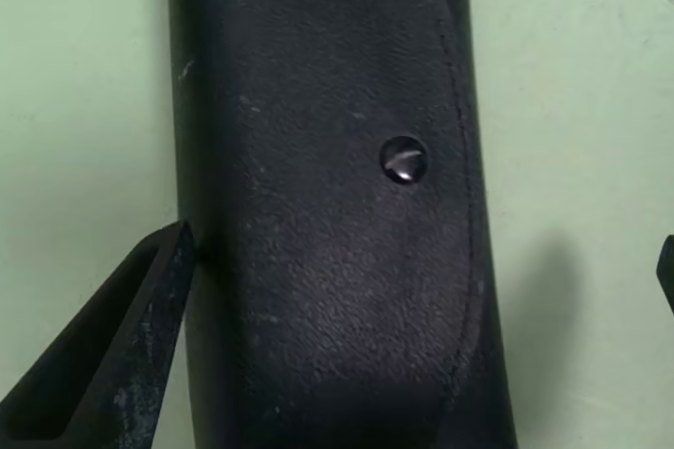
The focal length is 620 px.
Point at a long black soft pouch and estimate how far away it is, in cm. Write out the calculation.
Pixel: (354, 434)
Edge pixels: (200, 260), (488, 233)
Span in pixels = √((488 − 200)² + (260 − 233)²) = 289 px
Real span ≈ 5.8 cm
Distance from the camera = focal length × real span / span in pixels = 620 × 5.8 / 289 = 12.4 cm
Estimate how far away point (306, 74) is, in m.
0.12
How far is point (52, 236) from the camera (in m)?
0.16
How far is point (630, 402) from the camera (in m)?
0.15
